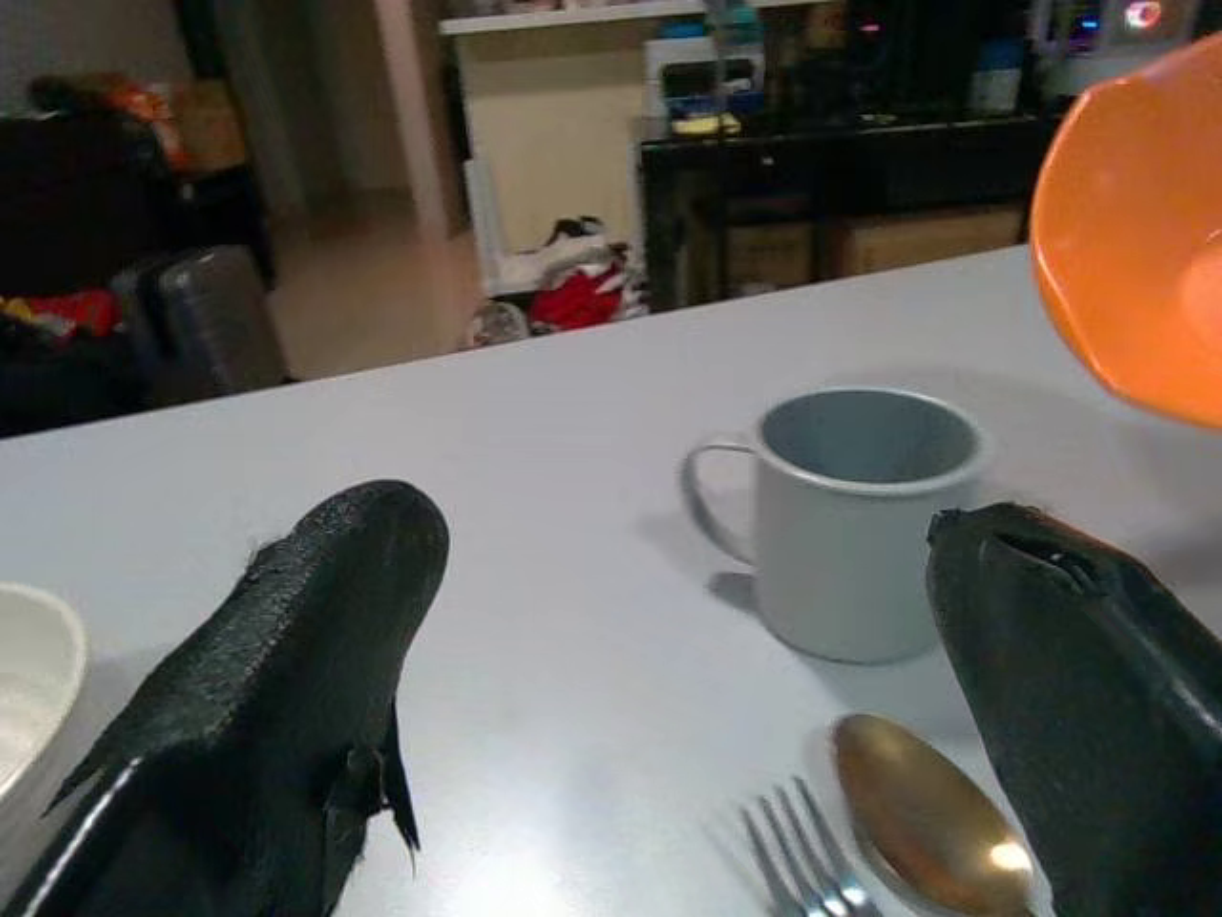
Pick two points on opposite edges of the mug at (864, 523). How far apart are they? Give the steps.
Actual size: about 8.0 cm
Edge pixels: (751, 562), (973, 486)
Size in the image = sqrt((973 - 751)^2 + (562 - 486)^2) = 235 px
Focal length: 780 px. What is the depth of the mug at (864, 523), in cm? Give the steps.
Depth = focal length * actual size / size in the image = 780 * 8.0 / 235 = 26.6 cm
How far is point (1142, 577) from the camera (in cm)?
7.1
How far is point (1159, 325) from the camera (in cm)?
28.2
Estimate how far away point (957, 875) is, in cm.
20.8
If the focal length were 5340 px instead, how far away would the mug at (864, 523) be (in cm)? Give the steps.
Depth = focal length * actual size / size in the image = 5340 * 8.0 / 235 = 181.8 cm
